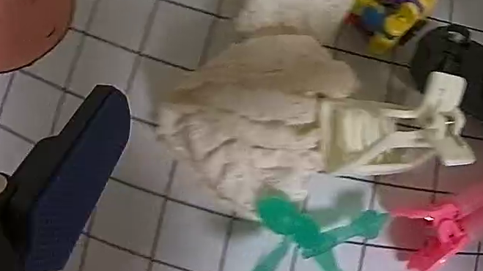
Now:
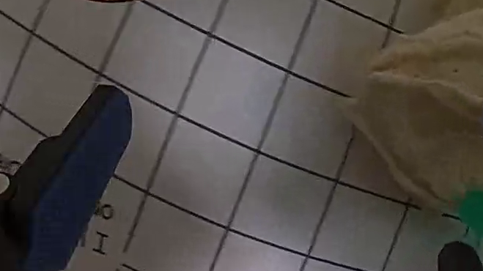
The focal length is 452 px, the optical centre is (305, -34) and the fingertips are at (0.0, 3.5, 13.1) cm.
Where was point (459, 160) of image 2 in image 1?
[246, 173]
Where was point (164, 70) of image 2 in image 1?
[36, 118]
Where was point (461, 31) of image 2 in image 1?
[215, 66]
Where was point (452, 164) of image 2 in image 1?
[242, 176]
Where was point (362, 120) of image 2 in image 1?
[174, 145]
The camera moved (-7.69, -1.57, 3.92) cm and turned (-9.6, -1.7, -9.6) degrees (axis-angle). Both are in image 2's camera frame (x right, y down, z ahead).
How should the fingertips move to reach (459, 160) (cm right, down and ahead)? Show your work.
Match in image 1: (246, 173)
Lens distortion: too large to triangulate
Estimated depth: about 12.6 cm
Right of the camera: about 4.8 cm
Down from the camera: about 6.1 cm
Offset = (right, down, depth) - fingertips = (4.8, 6.1, 12.6) - (0.0, 3.5, 13.1) = (4.8, 2.6, -0.5) cm
Would the fingertips close on that exact spot? no
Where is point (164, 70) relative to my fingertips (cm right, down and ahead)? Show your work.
Match in image 1: (36, 118)
Lens distortion: too large to triangulate
Estimated depth: about 14.1 cm
Right of the camera: about -4.6 cm
Down from the camera: about 3.5 cm
Offset = (right, down, depth) - fingertips = (-4.6, 3.5, 14.1) - (0.0, 3.5, 13.1) = (-4.6, 0.0, 1.0) cm
Would the fingertips close on that exact spot? maybe
